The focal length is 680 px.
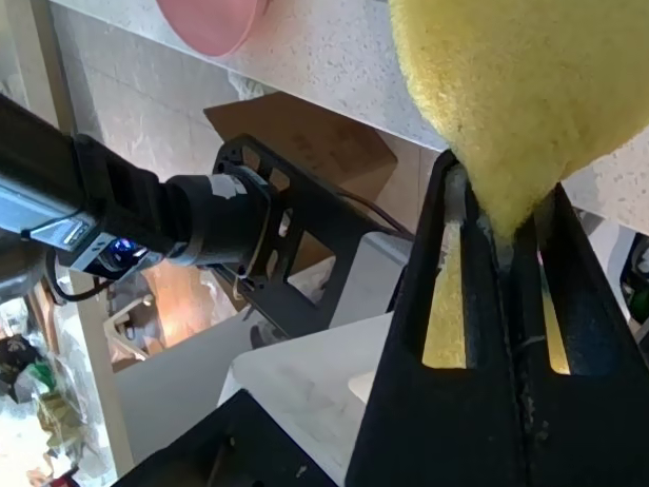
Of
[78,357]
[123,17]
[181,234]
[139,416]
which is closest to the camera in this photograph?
[181,234]

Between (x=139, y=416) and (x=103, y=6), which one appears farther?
(x=139, y=416)

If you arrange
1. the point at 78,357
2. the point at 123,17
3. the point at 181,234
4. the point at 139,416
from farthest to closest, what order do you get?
the point at 139,416 → the point at 78,357 → the point at 123,17 → the point at 181,234

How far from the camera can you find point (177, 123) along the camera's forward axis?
2791 mm

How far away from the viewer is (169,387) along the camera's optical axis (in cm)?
212.4

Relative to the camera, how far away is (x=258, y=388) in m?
0.352

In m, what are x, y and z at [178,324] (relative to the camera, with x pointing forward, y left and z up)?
(3.738, 0.744, -0.413)

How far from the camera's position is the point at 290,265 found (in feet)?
2.237

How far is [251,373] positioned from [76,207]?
0.746 ft

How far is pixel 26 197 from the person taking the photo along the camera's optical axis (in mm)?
485

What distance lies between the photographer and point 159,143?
3.003 meters

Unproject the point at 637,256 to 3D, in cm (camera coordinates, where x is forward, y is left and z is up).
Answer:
(110.1, -53.5, -2.4)

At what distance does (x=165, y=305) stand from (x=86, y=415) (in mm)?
2169

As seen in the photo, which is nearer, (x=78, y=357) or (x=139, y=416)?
(x=78, y=357)

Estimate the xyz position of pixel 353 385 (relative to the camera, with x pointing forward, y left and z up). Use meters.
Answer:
(0.378, -0.017, -0.077)

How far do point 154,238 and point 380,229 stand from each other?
7.56 inches

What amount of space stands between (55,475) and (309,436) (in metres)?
1.723

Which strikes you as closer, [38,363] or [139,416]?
[38,363]

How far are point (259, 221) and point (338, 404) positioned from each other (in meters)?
0.347

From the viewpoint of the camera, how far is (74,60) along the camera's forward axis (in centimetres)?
351.4

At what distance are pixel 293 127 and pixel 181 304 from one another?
2086 mm

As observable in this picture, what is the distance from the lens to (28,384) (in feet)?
5.953

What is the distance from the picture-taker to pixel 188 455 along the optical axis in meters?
0.334
